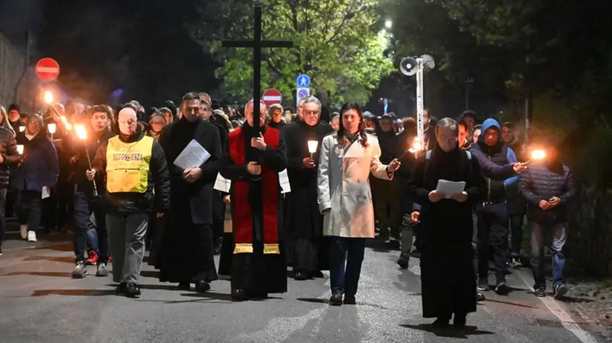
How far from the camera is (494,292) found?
1212 cm

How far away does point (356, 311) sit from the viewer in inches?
401

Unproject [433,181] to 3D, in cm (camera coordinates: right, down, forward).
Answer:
(115, 9, 942)

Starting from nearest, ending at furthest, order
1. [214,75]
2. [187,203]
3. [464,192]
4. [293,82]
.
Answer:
[464,192] < [187,203] < [293,82] < [214,75]

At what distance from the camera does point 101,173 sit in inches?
441

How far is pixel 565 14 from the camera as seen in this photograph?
18922 mm

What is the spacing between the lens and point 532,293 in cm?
1214

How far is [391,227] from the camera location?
17.3 m

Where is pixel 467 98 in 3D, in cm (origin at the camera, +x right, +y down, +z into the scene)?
(701, -316, 4528)

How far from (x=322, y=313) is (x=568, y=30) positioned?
36.2 ft

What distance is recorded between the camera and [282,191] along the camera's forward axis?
11.5 metres

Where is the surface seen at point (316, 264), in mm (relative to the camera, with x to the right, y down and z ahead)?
(123, 1150, 12812)

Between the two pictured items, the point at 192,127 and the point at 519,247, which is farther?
the point at 519,247

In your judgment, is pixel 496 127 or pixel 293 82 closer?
pixel 496 127

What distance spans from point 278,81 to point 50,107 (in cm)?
2537

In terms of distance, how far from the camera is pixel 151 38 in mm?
46719

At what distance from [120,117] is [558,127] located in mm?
11528

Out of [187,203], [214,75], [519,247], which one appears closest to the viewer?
[187,203]

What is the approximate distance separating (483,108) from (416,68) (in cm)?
3925

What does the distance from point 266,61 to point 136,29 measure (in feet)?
23.4

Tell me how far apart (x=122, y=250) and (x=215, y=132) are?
1.62m

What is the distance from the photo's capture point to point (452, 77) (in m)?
32.6

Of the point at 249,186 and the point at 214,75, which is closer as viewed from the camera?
the point at 249,186
